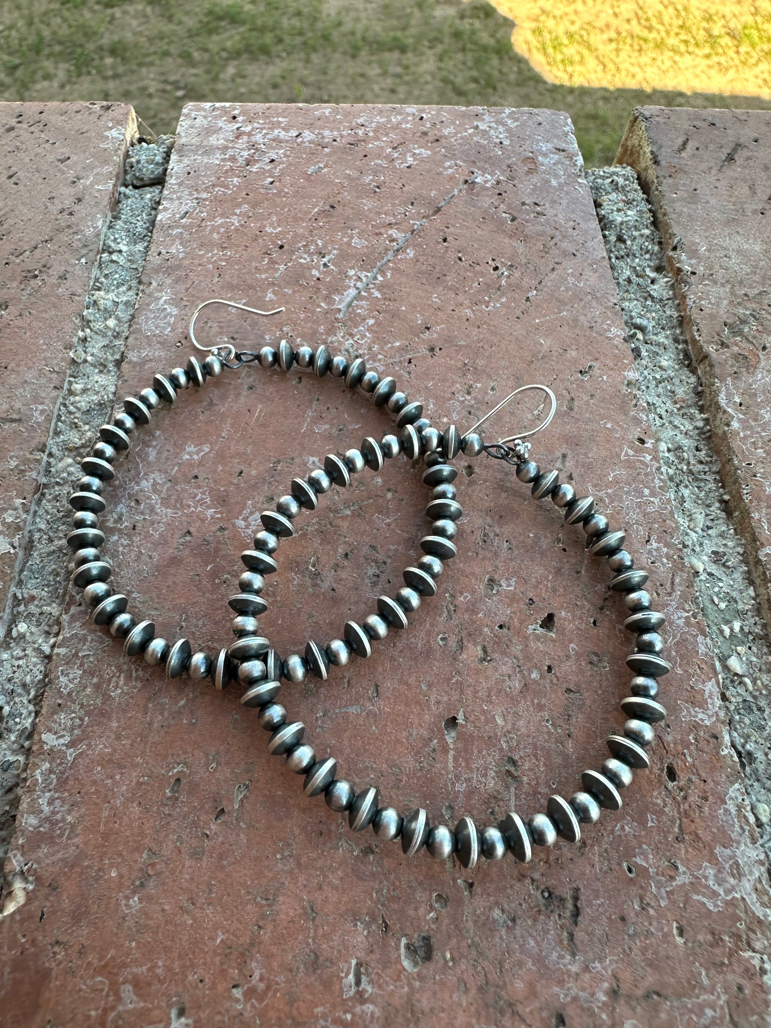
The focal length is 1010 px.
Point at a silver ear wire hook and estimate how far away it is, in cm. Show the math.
Pixel: (224, 304)
Opposite edges: (190, 338), (285, 307)
Size in the image = √((285 − 190)² + (338 − 307)²) = 100 px
True size ≈ 1.7 cm
Depth = focal length × true size / size in the image = 1010 × 1.7 / 100 = 17.2 cm
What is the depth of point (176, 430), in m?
0.167
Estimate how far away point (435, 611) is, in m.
0.152
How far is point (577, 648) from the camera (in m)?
0.149
